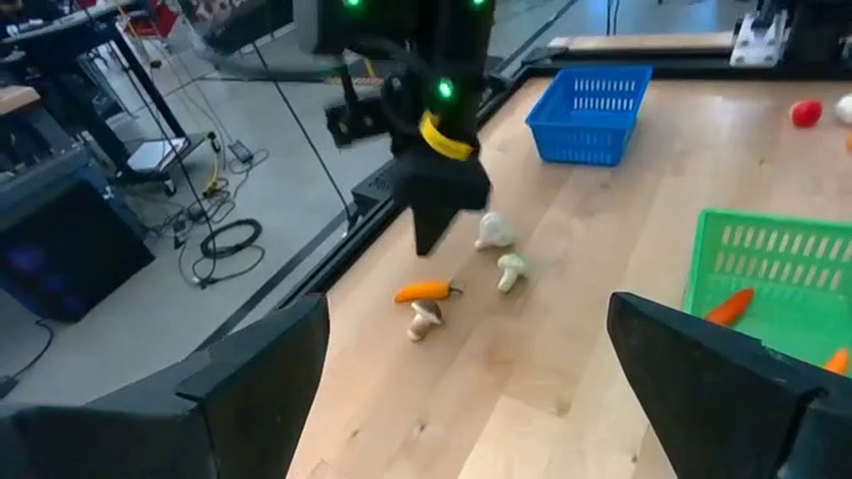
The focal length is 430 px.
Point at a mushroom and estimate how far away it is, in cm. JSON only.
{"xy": [427, 319], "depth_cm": 36.8}
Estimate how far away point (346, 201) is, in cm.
220.1
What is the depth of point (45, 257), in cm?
185.5
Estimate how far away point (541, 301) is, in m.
0.37
